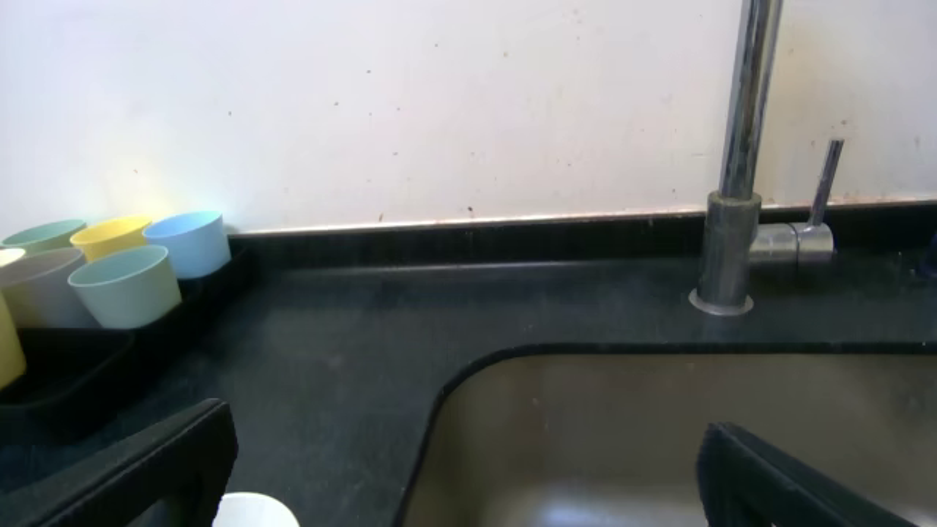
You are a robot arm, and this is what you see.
Tell me the along-axis distance from the gripper's tips to the faucet. (Unit: centimetres) 26.7
distance left right from fingers to the tray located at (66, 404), in centimetres? Count left as positive. +28.6
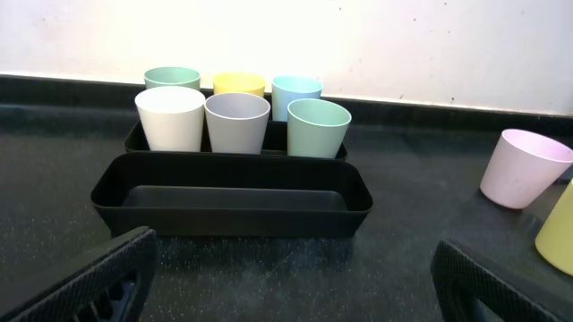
Tell me the along-axis distance from the gripper's tips to the yellow cup located at (229, 81). (Unit: centimetres) 38.8
distance left right from fingers to the pink cup located at (532, 159), in centimetres? Count left as positive. -28.2
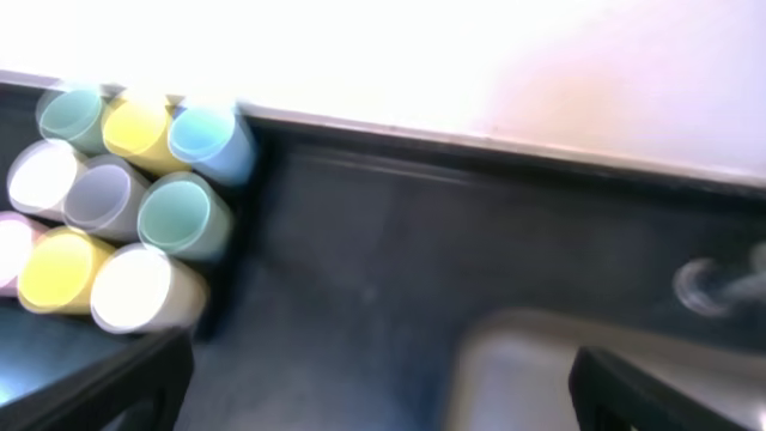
Tell me the along-axis distance from the gripper's tips to the white cup located at (150, 292). (Unit: centimetres) 21.1
distance left right from fingers to the white cup located at (150, 292), in centimetres? Use signs: + is left. +21.7
